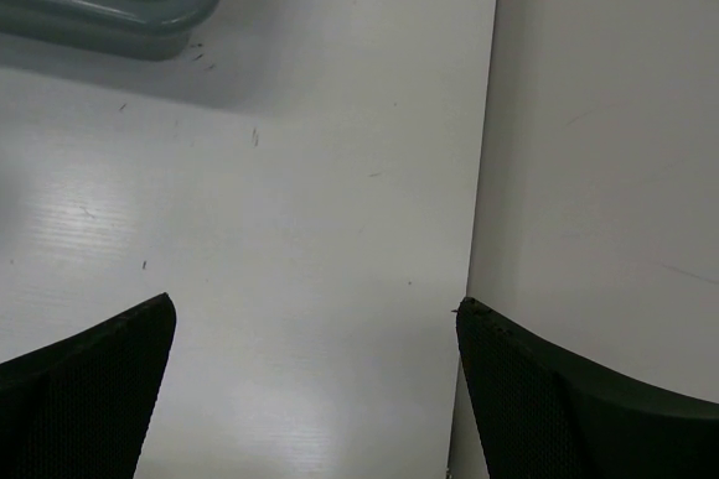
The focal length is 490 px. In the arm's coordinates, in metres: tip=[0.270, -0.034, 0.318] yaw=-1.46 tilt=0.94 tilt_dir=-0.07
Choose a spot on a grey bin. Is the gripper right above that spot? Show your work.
Grey bin: at (133, 5)
Going straight down, the gripper lands at: (251, 279)
Offset right in the picture ≈ -0.082 m
Offset up in the picture ≈ 0.172 m
Picture right, in the arm's axes = (cos(yaw), sin(yaw)) = (cos(-1.46), sin(-1.46)) = (0.111, -0.994)
Picture up, in the arm's axes = (-sin(yaw), cos(yaw)) = (0.994, 0.111)
Move = offset right * picture right + offset up * picture up = -0.082 * (0.111, -0.994) + 0.172 * (0.994, 0.111) = (0.162, 0.101) m
Target = tip + move = (0.270, -0.034) + (0.162, 0.101) = (0.432, 0.067) m
Length of the move = sqrt(0.162^2 + 0.101^2) = 0.191 m
Lined up (within 0.02 m)? 0.191 >= 0.02, so no
